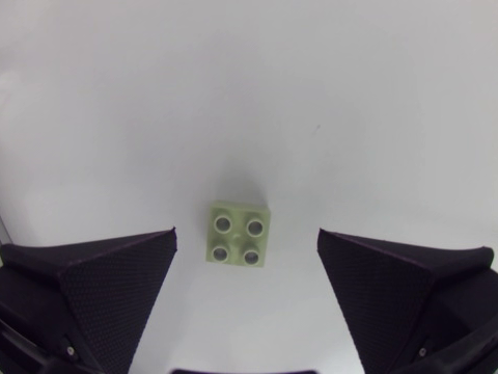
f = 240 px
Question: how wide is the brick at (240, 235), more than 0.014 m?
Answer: yep

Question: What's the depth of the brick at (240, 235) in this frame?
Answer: 0.120 m.

